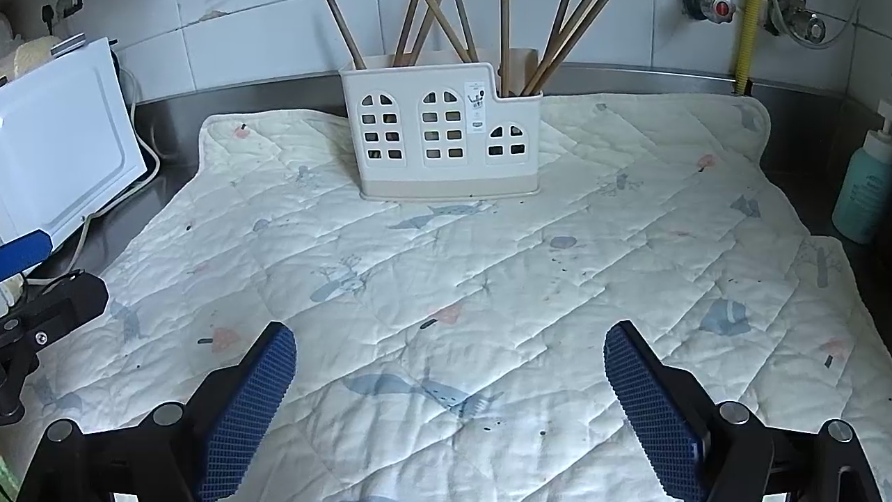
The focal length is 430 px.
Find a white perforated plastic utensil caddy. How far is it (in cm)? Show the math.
Pixel: (434, 131)
Opposite edges: (352, 132), (539, 119)
Size in the image = sqrt((539 - 352)**2 + (132 - 119)**2) = 187 px
True size ~ 18.6 cm
Depth = focal length * true size / size in the image = 430 * 18.6 / 187 = 42.8 cm
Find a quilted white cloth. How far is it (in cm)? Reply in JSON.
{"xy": [449, 474], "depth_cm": 20.1}
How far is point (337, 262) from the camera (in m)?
0.369
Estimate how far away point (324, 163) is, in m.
0.545
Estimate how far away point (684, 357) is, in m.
0.244
